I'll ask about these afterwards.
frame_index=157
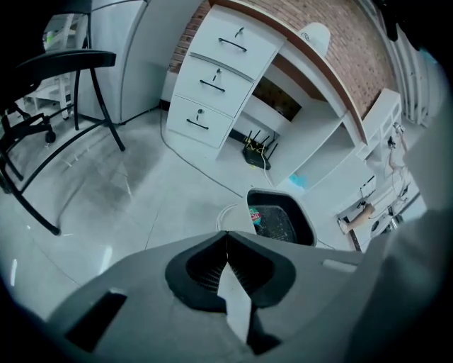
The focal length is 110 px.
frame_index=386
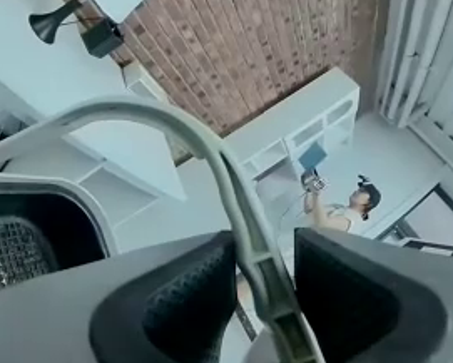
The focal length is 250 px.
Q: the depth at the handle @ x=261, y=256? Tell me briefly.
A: About 10.6 cm.
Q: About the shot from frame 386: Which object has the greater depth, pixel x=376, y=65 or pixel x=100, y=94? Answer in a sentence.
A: It would be pixel x=376, y=65.
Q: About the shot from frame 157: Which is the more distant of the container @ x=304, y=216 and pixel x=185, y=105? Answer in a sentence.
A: The farther one is pixel x=185, y=105.
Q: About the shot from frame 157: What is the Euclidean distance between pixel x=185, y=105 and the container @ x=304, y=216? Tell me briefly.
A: ~65.1 cm
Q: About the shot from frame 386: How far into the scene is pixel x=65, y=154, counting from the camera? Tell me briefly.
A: Roughly 82.1 cm.
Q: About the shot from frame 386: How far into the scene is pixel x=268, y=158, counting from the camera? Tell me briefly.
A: 174.4 cm.
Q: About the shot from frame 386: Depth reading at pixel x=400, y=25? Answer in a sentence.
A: The depth is 133.7 cm.
